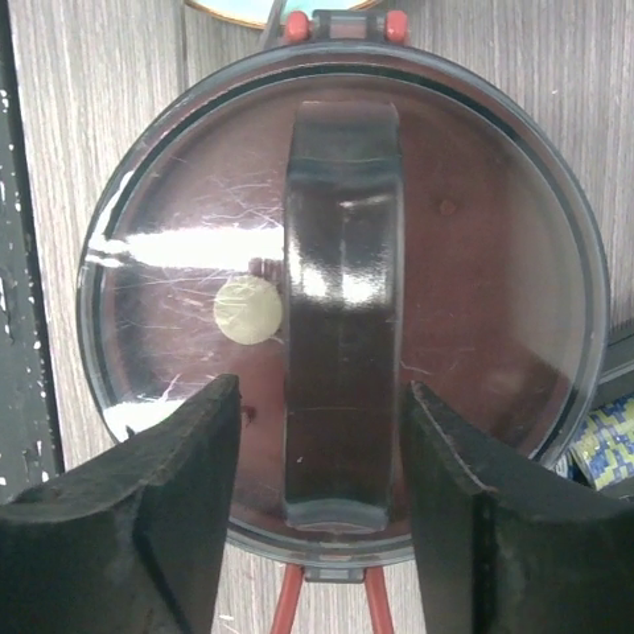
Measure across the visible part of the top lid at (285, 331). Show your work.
Physical span ≈ 13.9 cm
Endpoints: (121, 438), (558, 156)
Apparent span = √((558 − 121)² + (438 − 156)²) = 520 px
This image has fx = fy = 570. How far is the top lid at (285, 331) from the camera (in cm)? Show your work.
Depth = focal length × physical span ÷ apparent span = 570 × 13.9 ÷ 520 = 15.2 cm
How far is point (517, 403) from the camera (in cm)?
15.9
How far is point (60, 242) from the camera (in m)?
0.33
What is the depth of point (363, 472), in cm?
12.5
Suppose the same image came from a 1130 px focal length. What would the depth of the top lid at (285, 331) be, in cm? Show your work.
Depth = focal length × physical span ÷ apparent span = 1130 × 13.9 ÷ 520 = 30.2 cm
